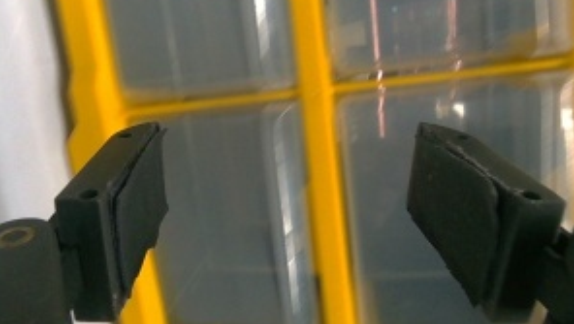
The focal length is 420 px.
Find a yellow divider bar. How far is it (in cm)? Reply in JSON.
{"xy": [344, 315], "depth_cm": 18.2}
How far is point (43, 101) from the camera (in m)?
0.181
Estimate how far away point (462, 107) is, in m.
0.159
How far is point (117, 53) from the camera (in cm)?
18.5
